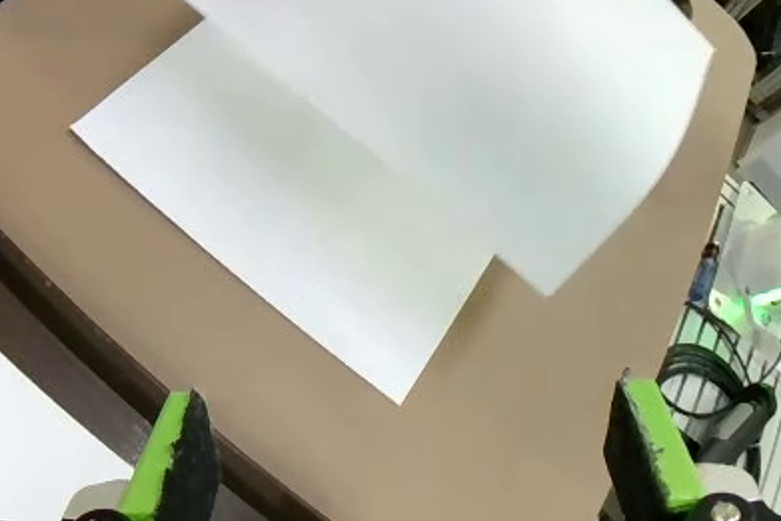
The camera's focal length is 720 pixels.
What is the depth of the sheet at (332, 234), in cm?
52.8
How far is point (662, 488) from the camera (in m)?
0.101
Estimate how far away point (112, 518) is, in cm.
9.3
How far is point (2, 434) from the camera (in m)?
0.362
